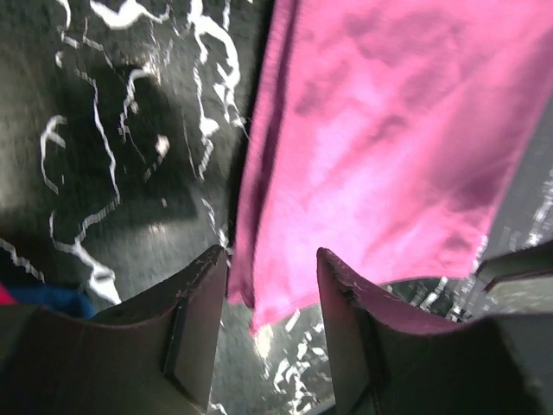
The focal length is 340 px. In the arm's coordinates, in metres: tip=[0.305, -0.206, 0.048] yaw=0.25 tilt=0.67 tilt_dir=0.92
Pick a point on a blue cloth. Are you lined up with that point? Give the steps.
Blue cloth: at (70, 302)
Going straight down, the gripper lands at: (240, 223)
Error right in the picture ≈ -0.082 m
Error up in the picture ≈ -0.014 m
Picture right, in the arm's axes = (cos(yaw), sin(yaw)) = (cos(0.25), sin(0.25)) = (0.969, 0.247)
Picture up, in the arm's axes = (-sin(yaw), cos(yaw)) = (-0.247, 0.969)
Move = error right × picture right + error up × picture up = -0.082 × (0.969, 0.247) + (-0.014) × (-0.247, 0.969) = (-0.076, -0.034) m
Target = tip + move = (0.305, -0.206) + (-0.076, -0.034) = (0.229, -0.240) m
Length of the move = √((-0.076)² + (-0.034)²) = 0.083 m
Lined up (within 0.02 m)? 0.083 ≥ 0.02, so no
